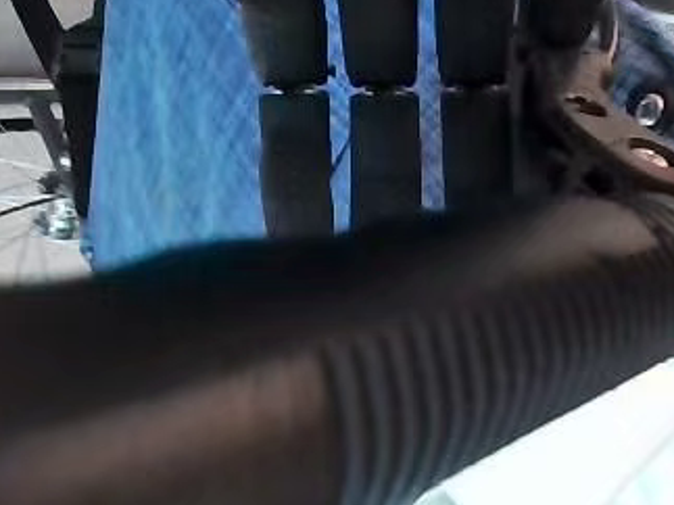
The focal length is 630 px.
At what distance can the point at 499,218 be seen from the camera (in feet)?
0.228

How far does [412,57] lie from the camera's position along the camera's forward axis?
0.116 m

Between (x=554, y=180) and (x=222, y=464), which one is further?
(x=554, y=180)

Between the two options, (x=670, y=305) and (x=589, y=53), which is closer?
(x=670, y=305)

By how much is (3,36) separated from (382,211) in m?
0.762

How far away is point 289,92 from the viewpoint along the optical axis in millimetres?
121

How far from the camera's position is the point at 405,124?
0.120 m

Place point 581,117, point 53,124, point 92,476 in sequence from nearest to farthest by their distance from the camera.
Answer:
1. point 92,476
2. point 581,117
3. point 53,124

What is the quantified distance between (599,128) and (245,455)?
8.1 centimetres

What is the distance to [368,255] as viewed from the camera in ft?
0.206

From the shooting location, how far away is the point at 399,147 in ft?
0.398

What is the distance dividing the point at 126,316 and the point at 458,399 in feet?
0.097

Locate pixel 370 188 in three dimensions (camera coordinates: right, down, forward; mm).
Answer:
(7, -13, 124)

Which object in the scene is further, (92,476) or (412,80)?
(412,80)

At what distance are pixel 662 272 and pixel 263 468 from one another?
0.049 meters

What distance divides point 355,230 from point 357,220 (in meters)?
0.061

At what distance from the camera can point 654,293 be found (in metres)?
0.069

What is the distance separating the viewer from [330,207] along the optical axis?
0.413 ft

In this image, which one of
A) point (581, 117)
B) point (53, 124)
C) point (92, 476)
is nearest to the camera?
point (92, 476)

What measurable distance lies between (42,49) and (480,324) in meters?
0.819

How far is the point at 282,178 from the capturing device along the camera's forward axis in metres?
0.126

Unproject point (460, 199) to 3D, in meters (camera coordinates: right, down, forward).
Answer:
(0.024, -0.011, 0.120)

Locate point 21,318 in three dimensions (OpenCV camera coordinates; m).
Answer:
(-0.025, 0.005, 0.057)
